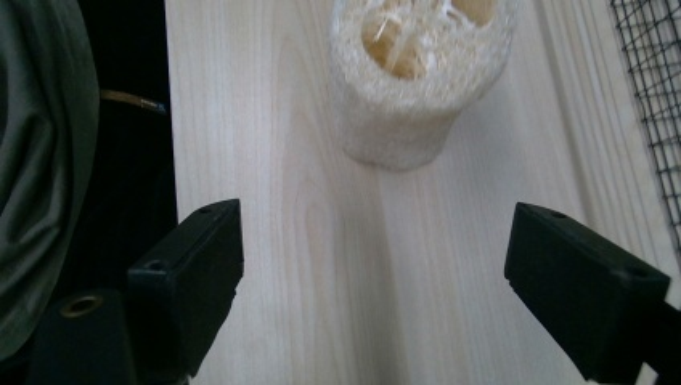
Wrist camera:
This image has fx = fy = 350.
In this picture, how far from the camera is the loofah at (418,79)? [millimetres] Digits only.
108

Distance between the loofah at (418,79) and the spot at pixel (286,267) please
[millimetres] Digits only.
113

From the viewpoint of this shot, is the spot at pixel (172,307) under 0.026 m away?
nope

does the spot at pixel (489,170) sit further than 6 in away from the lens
yep

